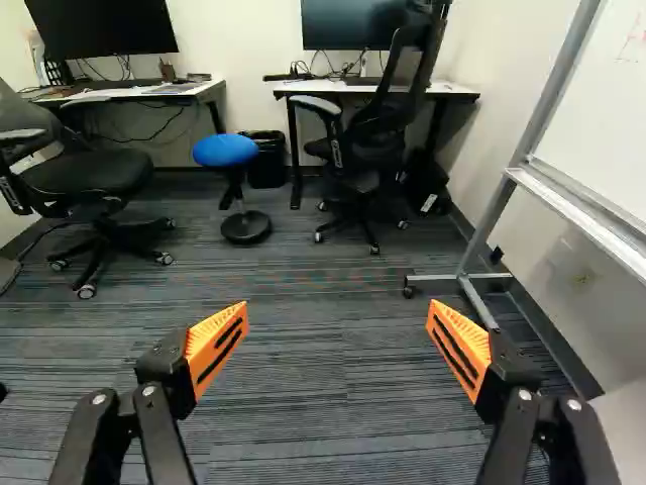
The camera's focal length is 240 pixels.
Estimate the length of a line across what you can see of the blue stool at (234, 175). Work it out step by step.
True size ~ 61.2 cm
Edges: (219, 135), (259, 241)
Apparent size = sqrt((259 - 219)**2 + (241 - 135)**2) = 113 px
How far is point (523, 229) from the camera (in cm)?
115.8
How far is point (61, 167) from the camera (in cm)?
109.5
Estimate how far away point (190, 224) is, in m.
1.700
